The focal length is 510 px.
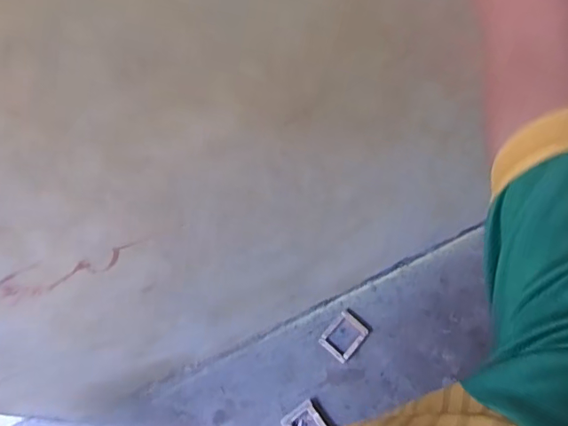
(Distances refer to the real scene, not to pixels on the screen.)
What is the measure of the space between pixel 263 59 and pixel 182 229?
1.056 ft

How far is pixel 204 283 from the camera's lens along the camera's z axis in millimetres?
1006

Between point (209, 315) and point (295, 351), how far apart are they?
0.505 metres

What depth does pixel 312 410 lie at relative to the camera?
1.512 m

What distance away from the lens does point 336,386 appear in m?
1.553

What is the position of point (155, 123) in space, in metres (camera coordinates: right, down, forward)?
(-0.139, -0.097, 0.560)

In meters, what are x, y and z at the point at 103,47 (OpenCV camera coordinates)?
(-0.155, -0.142, 0.444)

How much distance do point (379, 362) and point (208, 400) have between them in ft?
1.766

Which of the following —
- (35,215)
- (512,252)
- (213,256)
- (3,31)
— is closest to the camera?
(512,252)

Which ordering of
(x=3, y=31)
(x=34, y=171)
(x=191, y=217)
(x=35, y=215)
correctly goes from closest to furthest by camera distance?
(x=3, y=31) < (x=34, y=171) < (x=35, y=215) < (x=191, y=217)

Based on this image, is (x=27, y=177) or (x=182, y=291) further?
(x=182, y=291)

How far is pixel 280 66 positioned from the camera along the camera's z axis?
0.578 meters

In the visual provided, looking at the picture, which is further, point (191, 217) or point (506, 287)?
point (191, 217)

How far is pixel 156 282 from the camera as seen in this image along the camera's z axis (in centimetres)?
90.8

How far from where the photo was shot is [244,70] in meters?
0.557

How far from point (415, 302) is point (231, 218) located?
3.212 ft

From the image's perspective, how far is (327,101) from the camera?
0.667 meters

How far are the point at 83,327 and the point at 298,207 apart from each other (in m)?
0.433

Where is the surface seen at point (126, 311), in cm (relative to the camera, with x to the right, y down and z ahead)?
(-28.7, 17.9, 94.3)

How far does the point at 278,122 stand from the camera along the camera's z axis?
26.10 inches

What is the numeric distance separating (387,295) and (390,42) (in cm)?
114.9

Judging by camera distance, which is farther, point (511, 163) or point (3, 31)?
point (3, 31)

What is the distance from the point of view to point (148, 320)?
1.028 meters
